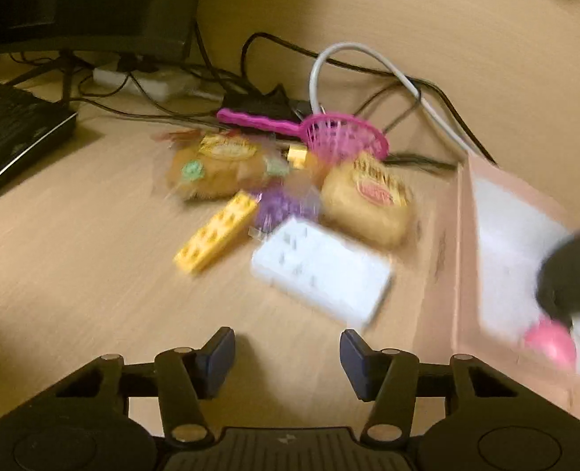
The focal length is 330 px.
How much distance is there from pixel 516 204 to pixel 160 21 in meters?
0.38

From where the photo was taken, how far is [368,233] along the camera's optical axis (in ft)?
0.81

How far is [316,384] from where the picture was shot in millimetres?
173

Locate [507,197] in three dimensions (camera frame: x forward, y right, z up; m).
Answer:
(0.266, 0.207, 0.040)

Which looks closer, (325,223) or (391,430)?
(391,430)

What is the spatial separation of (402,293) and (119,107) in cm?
42.0

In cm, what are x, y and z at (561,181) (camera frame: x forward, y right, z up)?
(27.3, 29.9, 6.7)

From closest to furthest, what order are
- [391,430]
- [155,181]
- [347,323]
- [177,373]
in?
[391,430] < [177,373] < [347,323] < [155,181]

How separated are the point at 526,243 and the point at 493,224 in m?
0.04

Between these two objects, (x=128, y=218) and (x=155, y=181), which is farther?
(x=155, y=181)

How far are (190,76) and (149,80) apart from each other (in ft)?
0.20

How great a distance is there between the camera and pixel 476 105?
291 mm

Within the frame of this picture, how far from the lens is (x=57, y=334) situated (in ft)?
0.54

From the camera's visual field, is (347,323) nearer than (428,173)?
Yes

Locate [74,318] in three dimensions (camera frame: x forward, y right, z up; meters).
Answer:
(0.174, -0.138, -0.051)

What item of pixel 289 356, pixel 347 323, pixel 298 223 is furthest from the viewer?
pixel 298 223

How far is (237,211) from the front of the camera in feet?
0.79

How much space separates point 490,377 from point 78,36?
0.49 meters

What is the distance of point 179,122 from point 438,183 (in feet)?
1.03

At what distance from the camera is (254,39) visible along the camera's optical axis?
1.216 ft

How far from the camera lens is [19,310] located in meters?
0.17

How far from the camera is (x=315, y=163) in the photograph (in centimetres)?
27.5

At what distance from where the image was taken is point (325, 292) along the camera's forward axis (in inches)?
8.07
